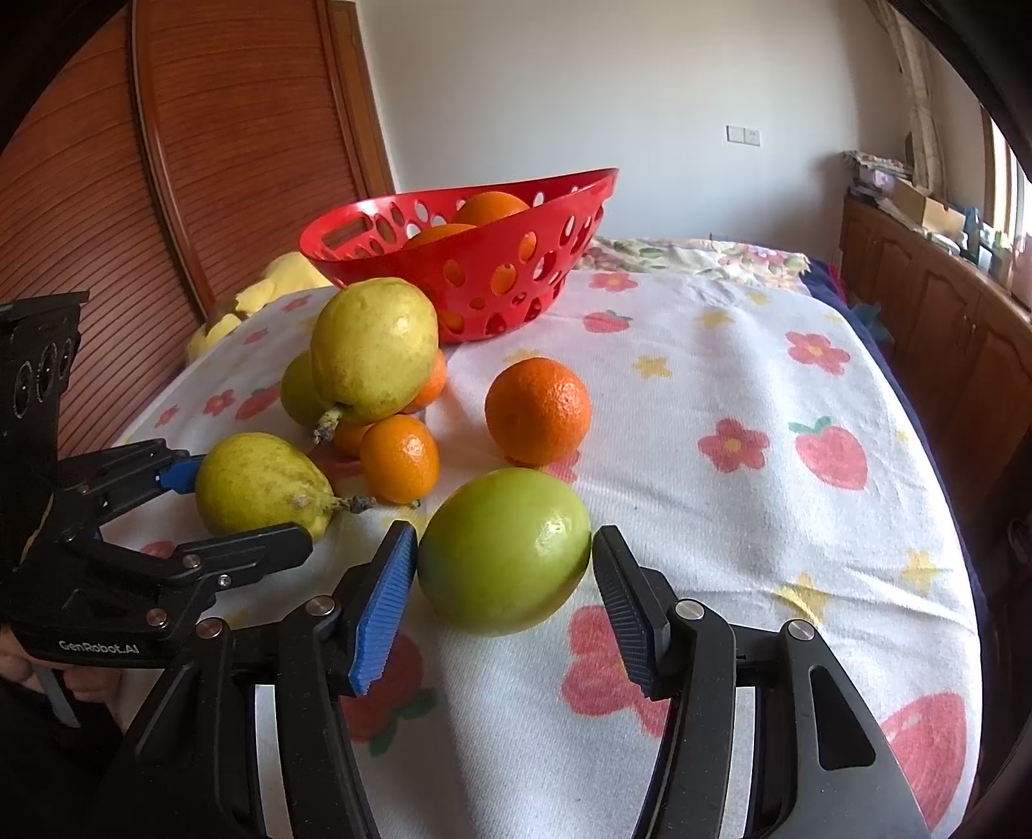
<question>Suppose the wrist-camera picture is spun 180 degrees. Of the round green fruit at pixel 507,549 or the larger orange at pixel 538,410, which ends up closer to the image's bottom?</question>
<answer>the larger orange</answer>
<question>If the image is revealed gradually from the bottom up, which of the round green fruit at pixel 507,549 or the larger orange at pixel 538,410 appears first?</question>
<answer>the round green fruit</answer>
